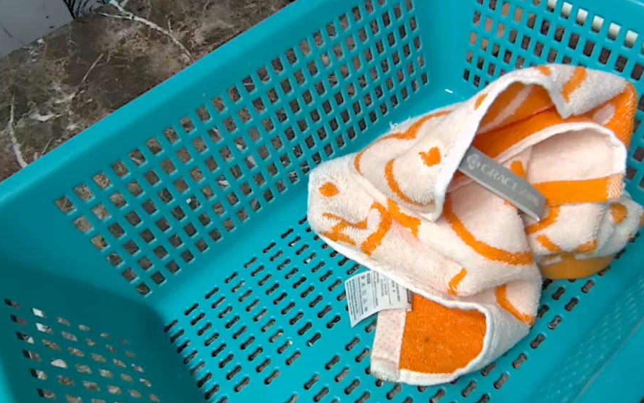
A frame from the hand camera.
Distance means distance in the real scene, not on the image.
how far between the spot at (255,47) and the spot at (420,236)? 14.0 cm
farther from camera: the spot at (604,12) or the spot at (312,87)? the spot at (312,87)
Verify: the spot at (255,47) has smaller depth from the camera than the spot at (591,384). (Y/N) N
